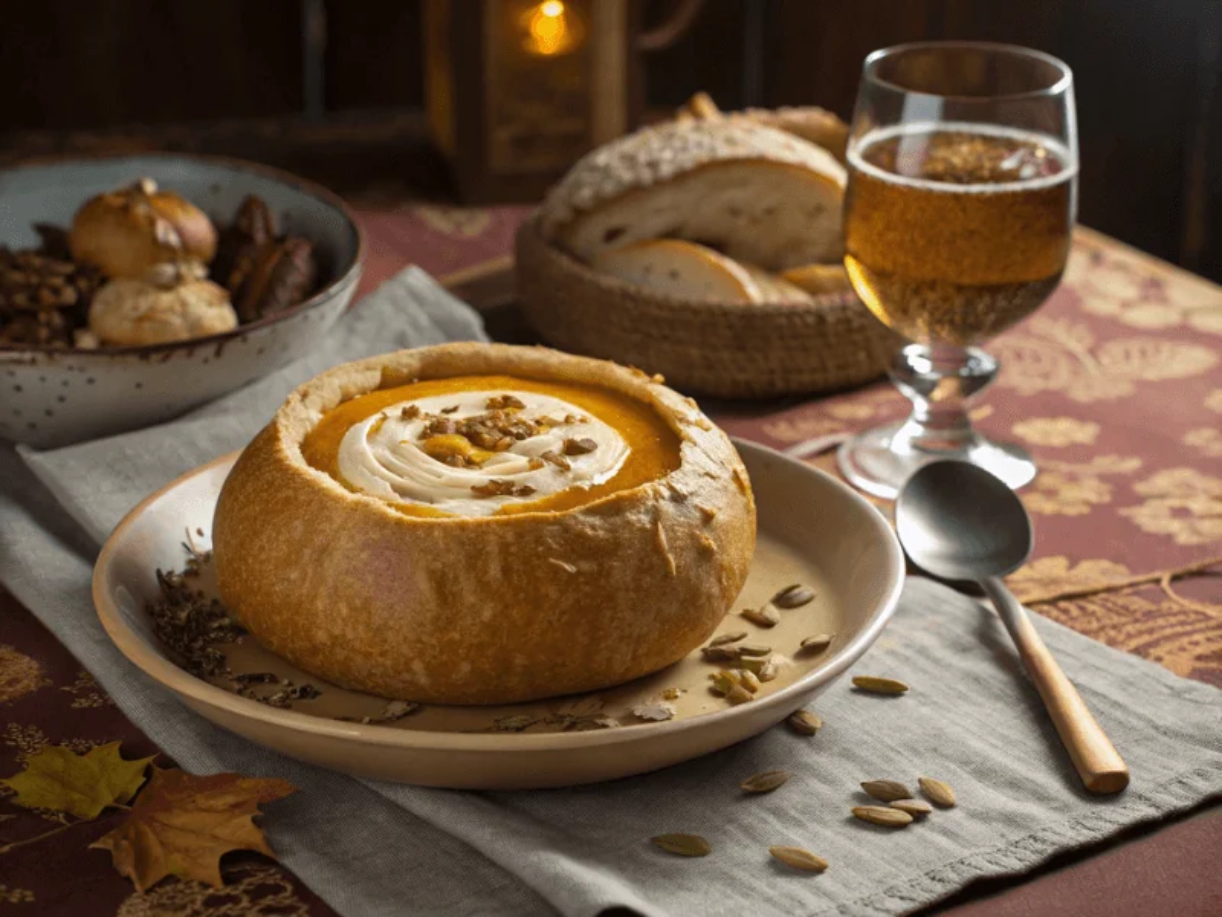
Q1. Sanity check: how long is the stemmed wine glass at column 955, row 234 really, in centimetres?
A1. 17.0

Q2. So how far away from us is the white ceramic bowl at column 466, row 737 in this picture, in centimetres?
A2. 63.9

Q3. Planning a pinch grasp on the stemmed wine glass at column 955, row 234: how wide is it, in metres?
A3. 0.084

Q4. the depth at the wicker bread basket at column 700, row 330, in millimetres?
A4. 902

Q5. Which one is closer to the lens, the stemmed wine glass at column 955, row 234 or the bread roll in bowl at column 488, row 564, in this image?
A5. bread roll in bowl

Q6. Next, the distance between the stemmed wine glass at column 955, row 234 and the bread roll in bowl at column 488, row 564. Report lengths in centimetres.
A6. 25.5

